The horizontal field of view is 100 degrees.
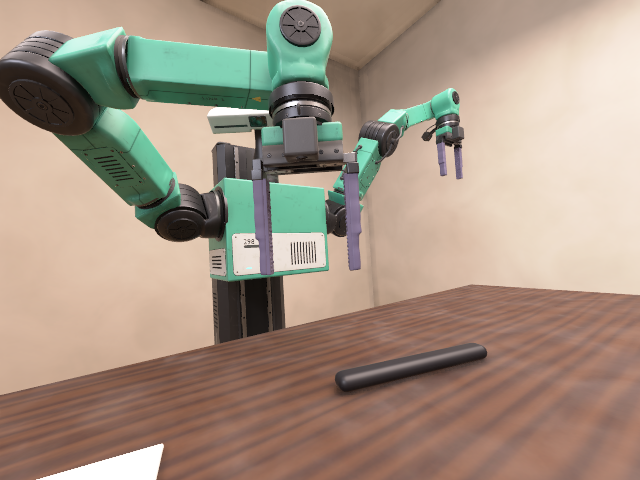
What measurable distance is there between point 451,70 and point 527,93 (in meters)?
0.53

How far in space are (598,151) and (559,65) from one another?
0.48m

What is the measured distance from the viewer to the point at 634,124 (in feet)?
3.73

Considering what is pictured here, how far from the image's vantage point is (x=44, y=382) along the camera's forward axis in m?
1.21

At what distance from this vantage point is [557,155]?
52.98 inches

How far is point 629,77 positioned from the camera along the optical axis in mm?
1146

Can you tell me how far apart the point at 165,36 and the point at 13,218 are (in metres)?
1.25

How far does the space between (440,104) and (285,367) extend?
2.953ft

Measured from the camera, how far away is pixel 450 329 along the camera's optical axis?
1.061ft

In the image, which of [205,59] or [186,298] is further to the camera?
[186,298]

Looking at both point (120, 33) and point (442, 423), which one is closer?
point (442, 423)

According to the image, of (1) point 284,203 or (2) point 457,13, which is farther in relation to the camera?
(2) point 457,13

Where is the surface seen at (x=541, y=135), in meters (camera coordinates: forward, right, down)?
(1.396, 1.141, -0.539)

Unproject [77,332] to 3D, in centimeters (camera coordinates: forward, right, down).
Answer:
(128.6, -115.1, 43.9)

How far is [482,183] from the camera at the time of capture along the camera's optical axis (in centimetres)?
163.6

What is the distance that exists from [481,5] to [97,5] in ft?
7.03

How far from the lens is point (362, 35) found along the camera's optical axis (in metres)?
2.08

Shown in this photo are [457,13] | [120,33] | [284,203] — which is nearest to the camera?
[120,33]

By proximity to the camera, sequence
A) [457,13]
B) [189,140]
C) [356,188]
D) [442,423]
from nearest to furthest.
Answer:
[442,423], [356,188], [189,140], [457,13]

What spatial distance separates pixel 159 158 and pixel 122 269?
1245mm

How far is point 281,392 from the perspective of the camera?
0.20 meters

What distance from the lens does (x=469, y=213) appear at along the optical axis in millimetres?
1703

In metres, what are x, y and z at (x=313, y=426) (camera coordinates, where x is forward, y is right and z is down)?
(0.159, -0.004, 0.109)
